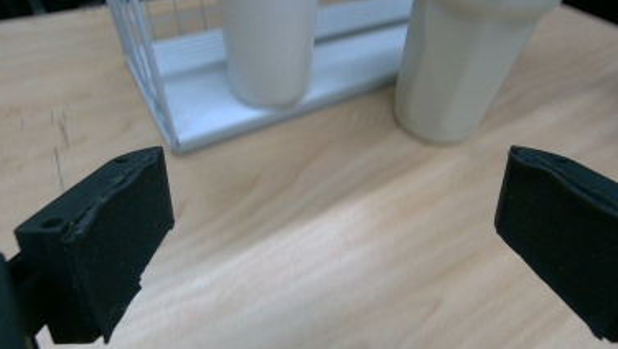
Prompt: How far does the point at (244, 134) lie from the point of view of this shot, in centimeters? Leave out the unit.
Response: 28.3

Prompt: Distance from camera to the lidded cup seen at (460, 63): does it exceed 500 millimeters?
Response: No.

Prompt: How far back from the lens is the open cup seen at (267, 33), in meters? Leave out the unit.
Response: 0.231

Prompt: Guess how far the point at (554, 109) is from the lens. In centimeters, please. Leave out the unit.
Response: 33.6

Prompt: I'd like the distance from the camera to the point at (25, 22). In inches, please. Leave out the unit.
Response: 15.3

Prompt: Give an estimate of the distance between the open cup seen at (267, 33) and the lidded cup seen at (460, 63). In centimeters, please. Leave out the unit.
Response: 12.7

